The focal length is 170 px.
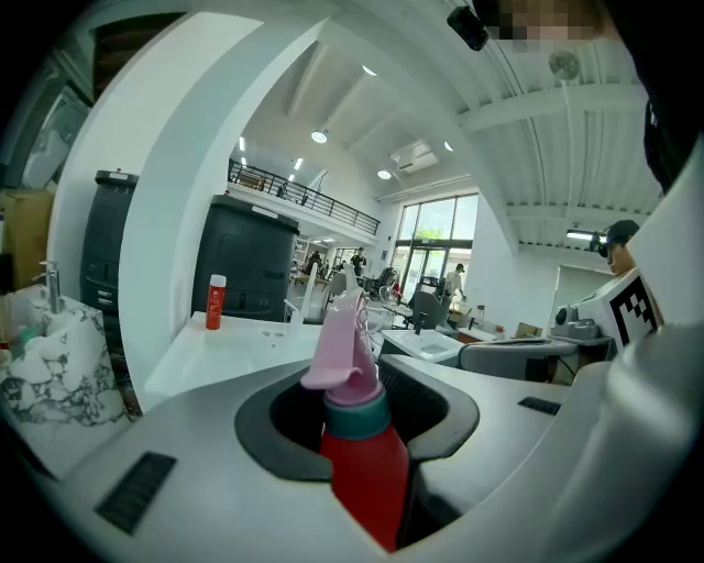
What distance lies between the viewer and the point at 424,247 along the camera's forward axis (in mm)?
5783

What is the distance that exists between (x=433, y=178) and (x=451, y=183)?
2.051ft

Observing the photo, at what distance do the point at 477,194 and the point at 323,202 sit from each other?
537.3 centimetres

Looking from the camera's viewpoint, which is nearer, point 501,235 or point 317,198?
point 501,235

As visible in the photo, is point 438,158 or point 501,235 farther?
point 438,158

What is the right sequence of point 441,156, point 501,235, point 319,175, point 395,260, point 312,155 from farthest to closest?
point 395,260
point 319,175
point 312,155
point 441,156
point 501,235

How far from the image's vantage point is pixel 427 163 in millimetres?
4734

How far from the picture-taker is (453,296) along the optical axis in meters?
3.860

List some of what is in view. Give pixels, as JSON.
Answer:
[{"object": "spray bottle", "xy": [362, 448]}]

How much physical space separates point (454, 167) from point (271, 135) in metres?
5.929

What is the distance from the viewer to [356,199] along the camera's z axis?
6508mm

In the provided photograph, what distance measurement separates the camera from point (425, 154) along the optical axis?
14.124ft

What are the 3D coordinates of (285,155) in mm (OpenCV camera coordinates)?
(-2309, -4305, 4693)

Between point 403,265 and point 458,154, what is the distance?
505.2cm

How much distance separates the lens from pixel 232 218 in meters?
0.657

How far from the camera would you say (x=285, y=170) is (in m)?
5.141

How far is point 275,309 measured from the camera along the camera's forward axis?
910mm

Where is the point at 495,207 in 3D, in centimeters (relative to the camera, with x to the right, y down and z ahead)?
(225.3, -115.9, 201.8)
